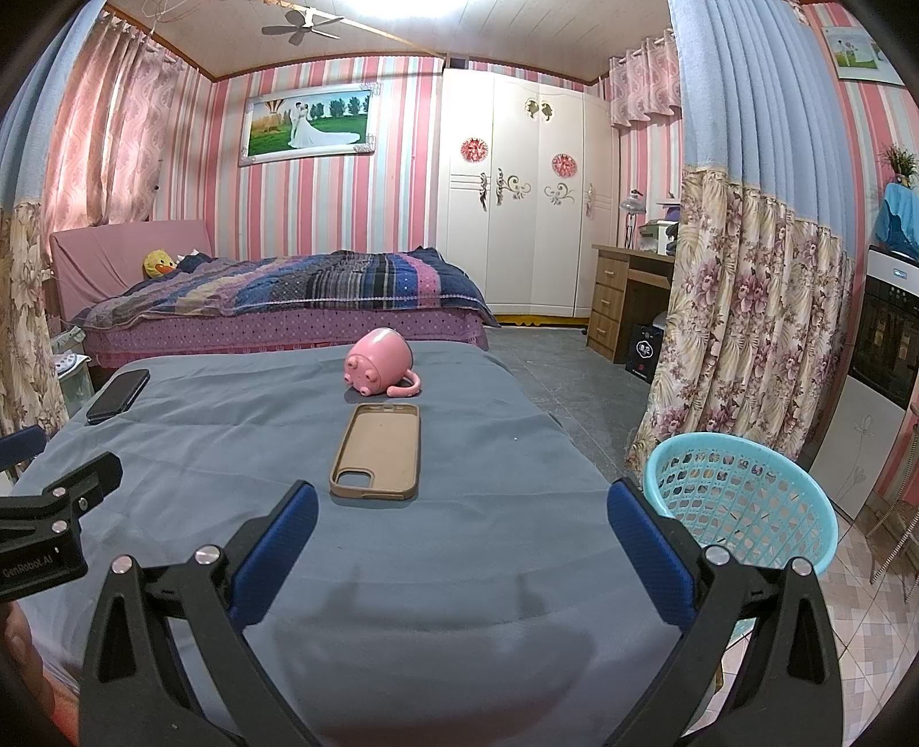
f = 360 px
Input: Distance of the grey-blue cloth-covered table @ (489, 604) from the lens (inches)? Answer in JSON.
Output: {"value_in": 7.4}
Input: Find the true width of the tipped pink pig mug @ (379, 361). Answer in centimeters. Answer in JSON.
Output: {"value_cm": 9.2}
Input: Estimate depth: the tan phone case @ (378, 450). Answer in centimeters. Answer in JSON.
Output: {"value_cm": 33.3}
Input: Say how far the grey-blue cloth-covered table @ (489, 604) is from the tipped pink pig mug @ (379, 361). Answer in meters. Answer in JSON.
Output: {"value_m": 0.317}
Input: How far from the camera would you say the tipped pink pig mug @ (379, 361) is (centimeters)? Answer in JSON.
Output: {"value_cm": 43.4}
